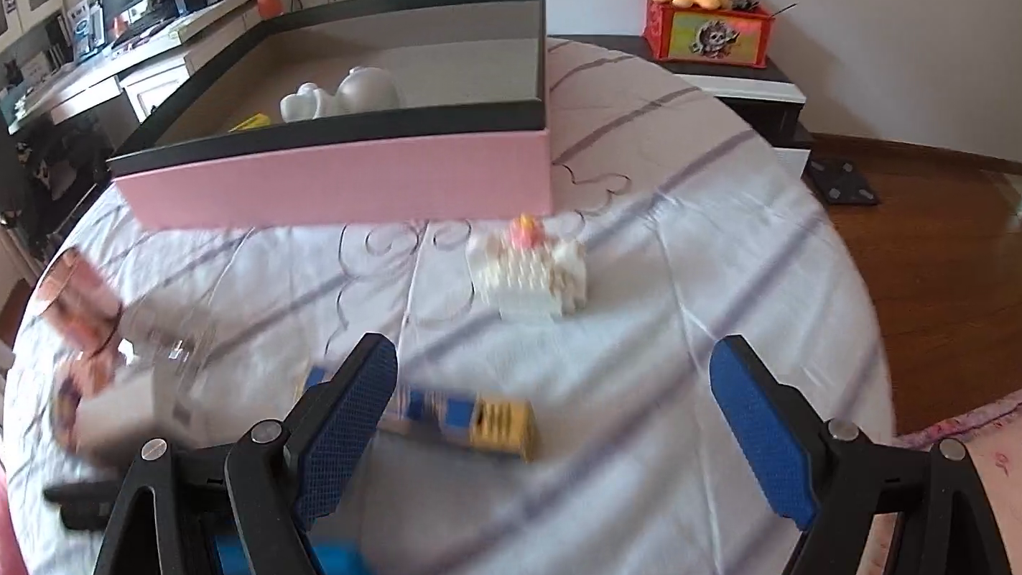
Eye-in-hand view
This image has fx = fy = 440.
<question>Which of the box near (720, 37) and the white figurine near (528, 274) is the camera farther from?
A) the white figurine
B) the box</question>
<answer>B)</answer>
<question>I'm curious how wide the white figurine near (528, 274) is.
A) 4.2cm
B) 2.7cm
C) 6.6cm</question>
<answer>A)</answer>
